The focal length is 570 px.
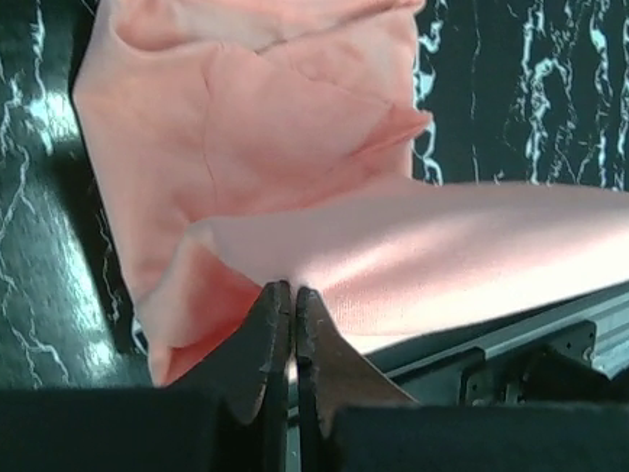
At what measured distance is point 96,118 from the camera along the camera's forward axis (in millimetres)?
288

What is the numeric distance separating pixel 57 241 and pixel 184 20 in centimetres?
13.7

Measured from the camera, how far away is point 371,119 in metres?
0.374

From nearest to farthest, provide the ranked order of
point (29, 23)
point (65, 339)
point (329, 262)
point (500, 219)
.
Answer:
1. point (329, 262)
2. point (500, 219)
3. point (29, 23)
4. point (65, 339)

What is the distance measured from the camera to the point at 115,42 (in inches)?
10.94

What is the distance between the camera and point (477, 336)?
52.5 cm

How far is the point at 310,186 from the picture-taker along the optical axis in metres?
0.358

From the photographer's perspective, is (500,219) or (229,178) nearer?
(500,219)

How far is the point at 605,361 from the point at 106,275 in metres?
0.577

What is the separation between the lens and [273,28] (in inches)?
12.95

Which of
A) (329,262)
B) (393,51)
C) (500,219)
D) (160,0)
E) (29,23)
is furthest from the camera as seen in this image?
(393,51)

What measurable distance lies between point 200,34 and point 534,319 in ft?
1.403

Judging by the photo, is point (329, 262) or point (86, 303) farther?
point (86, 303)

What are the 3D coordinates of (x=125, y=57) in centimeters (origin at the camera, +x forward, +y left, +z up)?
(28.3, 9.6, 9.1)

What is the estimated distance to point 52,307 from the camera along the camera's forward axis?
0.305 meters

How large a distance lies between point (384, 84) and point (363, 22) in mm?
43

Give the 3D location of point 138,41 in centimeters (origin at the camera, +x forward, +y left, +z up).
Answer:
(28.9, 9.2, 10.2)

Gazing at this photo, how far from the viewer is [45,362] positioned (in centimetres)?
31.0

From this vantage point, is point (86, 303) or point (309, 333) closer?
point (309, 333)

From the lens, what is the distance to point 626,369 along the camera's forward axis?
0.495 metres

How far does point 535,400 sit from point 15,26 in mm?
511

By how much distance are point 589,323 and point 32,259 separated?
21.59 inches

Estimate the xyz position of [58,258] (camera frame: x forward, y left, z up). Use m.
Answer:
(0.300, 0.138, -0.012)
